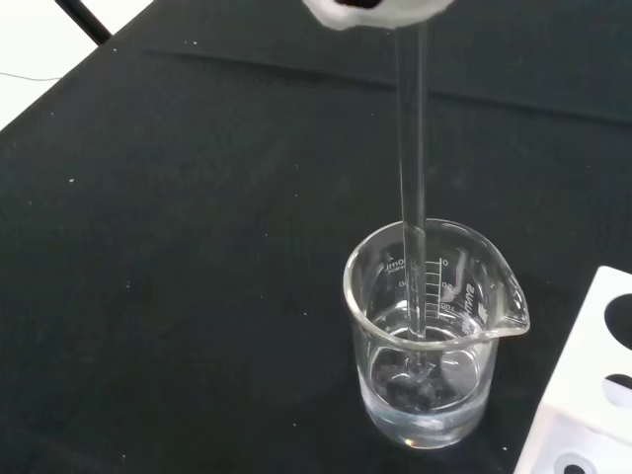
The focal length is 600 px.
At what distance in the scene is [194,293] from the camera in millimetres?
378

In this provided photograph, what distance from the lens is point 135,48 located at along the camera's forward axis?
1.931ft

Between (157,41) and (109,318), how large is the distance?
1.073ft

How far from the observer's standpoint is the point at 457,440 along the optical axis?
29.8cm

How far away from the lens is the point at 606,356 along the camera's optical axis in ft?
0.739

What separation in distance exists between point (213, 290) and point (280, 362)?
0.070 meters

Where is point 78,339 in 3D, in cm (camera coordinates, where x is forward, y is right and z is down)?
(36.6, -14.4, 6.1)

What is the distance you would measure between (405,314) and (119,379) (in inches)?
6.52

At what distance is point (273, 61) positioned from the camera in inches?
21.45

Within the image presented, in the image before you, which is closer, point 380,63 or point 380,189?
point 380,189

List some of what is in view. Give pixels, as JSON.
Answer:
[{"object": "glass rod", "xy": [414, 178]}, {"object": "beaker", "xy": [430, 337]}]

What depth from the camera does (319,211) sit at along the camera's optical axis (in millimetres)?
414

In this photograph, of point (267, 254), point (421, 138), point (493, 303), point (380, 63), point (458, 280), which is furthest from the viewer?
point (380, 63)

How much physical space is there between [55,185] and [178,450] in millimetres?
250

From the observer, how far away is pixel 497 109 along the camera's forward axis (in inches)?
18.32

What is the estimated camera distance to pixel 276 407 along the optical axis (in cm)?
32.1

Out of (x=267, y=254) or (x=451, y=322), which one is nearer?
(x=451, y=322)

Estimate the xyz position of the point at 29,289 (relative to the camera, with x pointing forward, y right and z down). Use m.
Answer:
(0.397, -0.189, 0.034)
